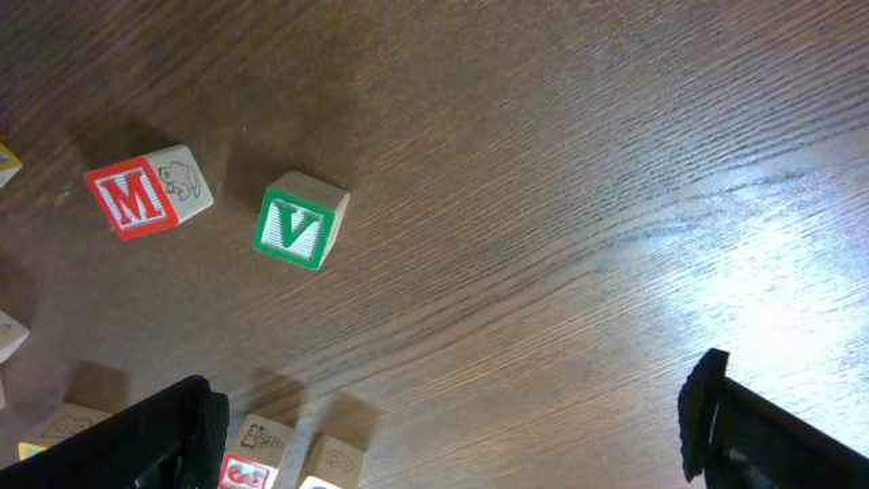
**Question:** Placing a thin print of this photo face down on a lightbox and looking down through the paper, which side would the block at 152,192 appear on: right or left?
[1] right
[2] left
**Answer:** 1

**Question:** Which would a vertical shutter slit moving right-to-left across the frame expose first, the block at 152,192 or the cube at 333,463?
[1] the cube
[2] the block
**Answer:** 1

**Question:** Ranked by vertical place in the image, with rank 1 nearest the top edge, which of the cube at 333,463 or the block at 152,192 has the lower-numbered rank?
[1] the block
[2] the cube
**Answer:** 1

